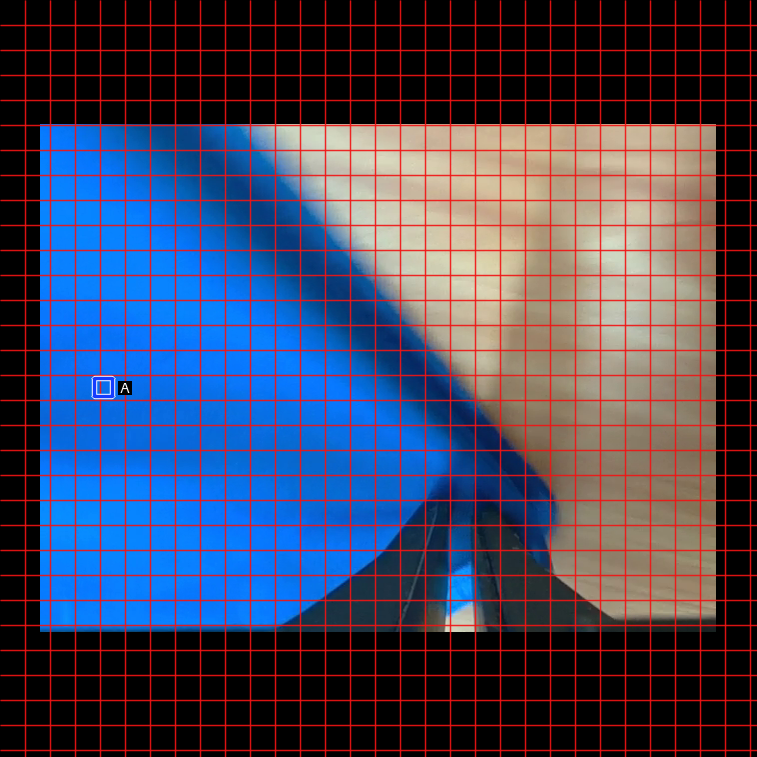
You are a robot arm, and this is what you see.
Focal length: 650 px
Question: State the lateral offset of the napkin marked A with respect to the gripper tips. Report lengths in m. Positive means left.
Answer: +0.082

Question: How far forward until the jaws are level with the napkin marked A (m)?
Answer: 0.021

